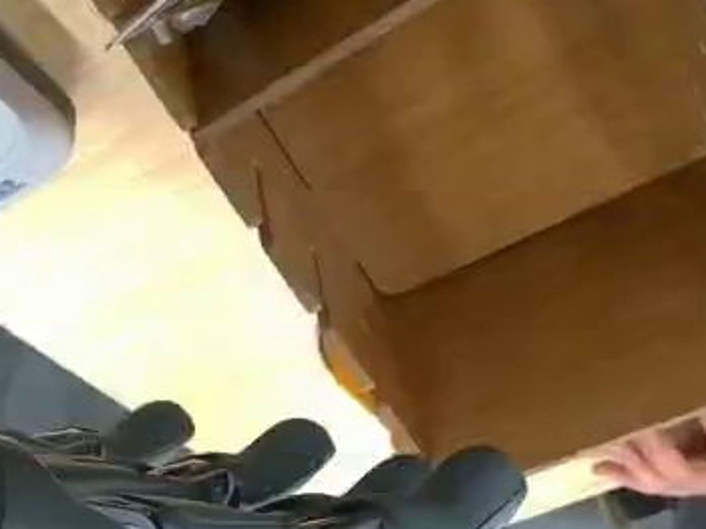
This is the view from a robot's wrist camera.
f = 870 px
Question: Is it the spot at pixel (175, 240) or the spot at pixel (608, 515) that's farther from the camera?
Answer: The spot at pixel (608, 515).

Question: How far off is the wooden box located at (654, 99) from the spot at pixel (55, 238)? [inches]
Answer: 8.3 inches.

Question: How far does the wooden box located at (654, 99) lie from the point of view of this shot? [inches]
Answer: 8.6 inches.

Question: The spot at pixel (101, 359) — depth? [inches]
Answer: 15.0 inches.

Question: How much distance separates the camera from the spot at pixel (268, 361)? [inches]
Answer: 16.0 inches.

Question: Depth estimate for the spot at pixel (604, 427), please. [inches]
Answer: 8.2 inches.

